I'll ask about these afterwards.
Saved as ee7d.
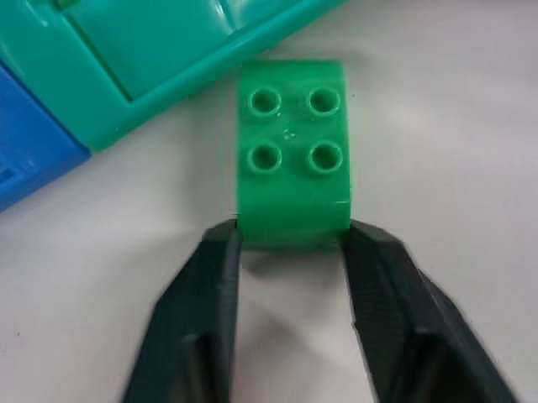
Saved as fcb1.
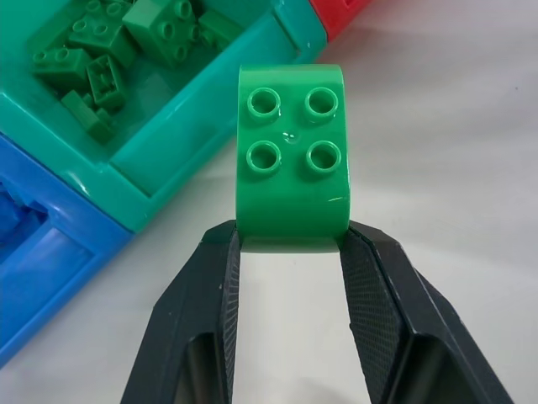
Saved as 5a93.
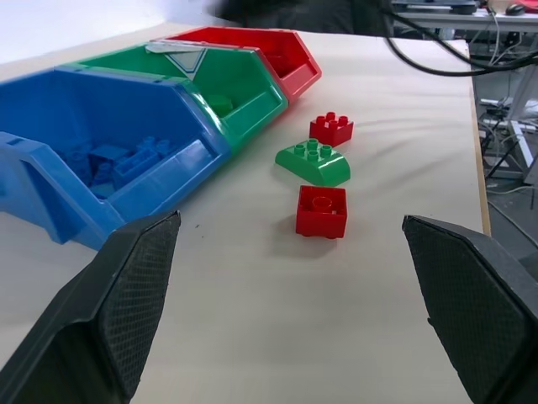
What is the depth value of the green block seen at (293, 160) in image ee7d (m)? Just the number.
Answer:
0.088
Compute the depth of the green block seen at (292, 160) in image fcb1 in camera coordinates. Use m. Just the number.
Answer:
0.088
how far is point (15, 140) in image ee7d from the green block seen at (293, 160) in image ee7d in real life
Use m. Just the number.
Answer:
0.074
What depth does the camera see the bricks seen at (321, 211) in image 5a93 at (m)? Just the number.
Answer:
0.214
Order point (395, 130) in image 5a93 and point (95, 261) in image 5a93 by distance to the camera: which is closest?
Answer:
point (95, 261) in image 5a93
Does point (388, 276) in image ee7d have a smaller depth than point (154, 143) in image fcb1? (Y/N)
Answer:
Y
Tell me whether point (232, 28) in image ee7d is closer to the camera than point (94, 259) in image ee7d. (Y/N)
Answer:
Y
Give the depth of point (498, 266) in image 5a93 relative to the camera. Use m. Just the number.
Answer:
0.066
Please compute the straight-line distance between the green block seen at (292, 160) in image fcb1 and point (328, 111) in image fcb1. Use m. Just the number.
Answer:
0.016
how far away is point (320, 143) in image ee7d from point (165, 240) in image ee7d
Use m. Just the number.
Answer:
0.060
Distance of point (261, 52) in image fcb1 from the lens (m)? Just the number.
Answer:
0.145
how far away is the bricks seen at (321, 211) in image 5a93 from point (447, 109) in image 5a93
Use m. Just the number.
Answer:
0.306
